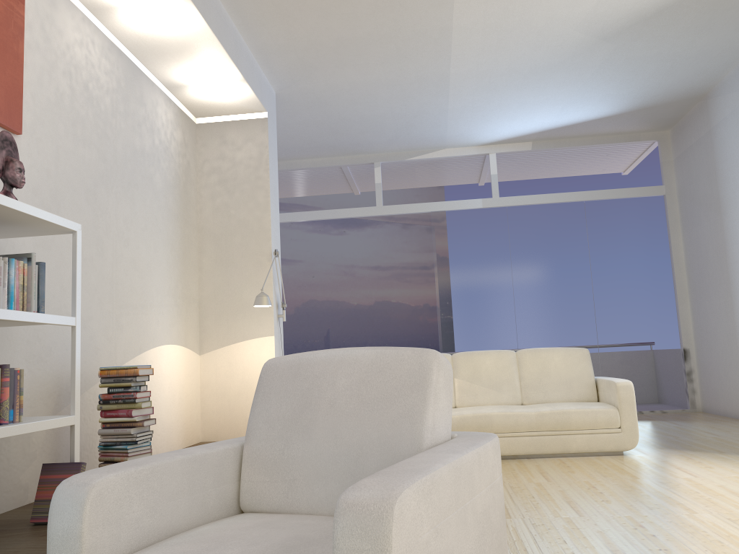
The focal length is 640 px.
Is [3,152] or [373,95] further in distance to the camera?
[373,95]

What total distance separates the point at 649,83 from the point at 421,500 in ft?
21.9

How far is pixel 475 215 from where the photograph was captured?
8449mm

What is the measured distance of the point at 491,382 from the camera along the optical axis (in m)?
5.62

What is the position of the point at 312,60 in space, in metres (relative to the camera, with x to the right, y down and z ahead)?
(-0.53, -1.99, 5.90)

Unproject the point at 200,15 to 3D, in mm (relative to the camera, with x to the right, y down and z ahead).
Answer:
(-1163, -1805, 4416)

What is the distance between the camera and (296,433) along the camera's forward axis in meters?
1.92

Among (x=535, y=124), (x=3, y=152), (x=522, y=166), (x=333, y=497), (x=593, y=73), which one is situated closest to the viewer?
(x=333, y=497)

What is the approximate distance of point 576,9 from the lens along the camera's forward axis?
5.24 m

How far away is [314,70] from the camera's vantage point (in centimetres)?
609

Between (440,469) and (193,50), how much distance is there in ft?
14.3

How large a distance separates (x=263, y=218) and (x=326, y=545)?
476 centimetres

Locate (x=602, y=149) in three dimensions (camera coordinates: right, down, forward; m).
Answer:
(3.15, -1.73, 8.67)

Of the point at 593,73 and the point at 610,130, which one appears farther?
the point at 610,130

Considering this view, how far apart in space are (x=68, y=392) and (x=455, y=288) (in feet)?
17.9

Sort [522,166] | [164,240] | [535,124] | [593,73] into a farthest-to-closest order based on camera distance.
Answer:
1. [522,166]
2. [535,124]
3. [593,73]
4. [164,240]

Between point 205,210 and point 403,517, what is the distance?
17.3 ft

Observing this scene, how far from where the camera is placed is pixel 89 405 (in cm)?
400

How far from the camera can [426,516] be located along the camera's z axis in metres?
1.30

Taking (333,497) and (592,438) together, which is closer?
(333,497)

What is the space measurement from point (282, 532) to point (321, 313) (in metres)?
11.9

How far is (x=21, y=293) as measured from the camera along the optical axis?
2.77m

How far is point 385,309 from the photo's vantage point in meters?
14.5
